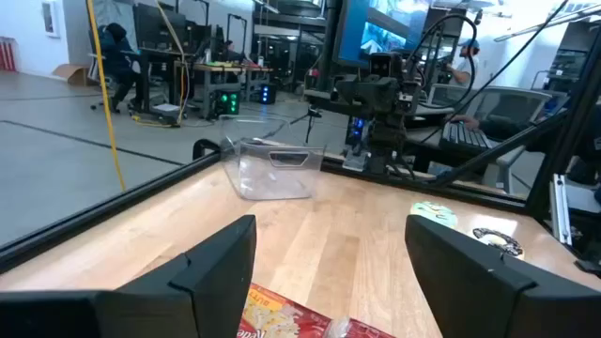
The along-axis distance from the fingertips to the red cracker packet at column 276, row 318 works out to 141 mm.
Lining up the fingers on the red cracker packet at column 276, row 318 means moving them 37 mm left and 188 mm down.
